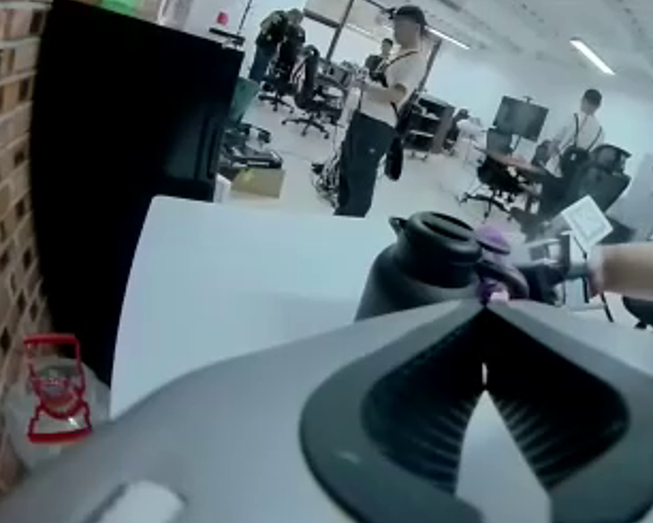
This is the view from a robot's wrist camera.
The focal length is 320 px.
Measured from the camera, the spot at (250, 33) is 4.5m away.
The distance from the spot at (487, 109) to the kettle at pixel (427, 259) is 4.4m.
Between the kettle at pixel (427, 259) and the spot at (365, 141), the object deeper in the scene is the spot at (365, 141).
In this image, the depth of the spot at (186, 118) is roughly 0.6m.
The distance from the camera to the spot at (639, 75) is 2.3m.
